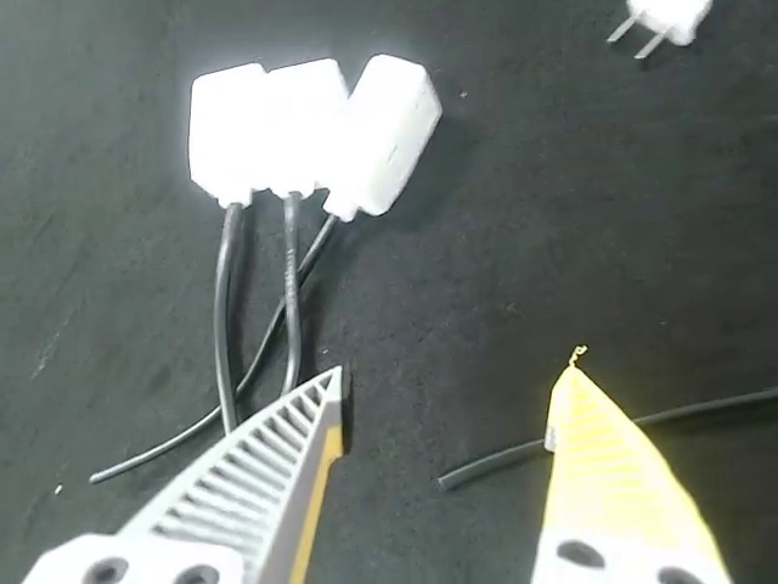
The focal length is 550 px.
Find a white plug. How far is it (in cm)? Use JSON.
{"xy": [393, 112], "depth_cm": 18.7}
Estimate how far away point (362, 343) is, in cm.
19.3
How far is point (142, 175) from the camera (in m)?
0.24
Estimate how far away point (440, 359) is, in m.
0.18
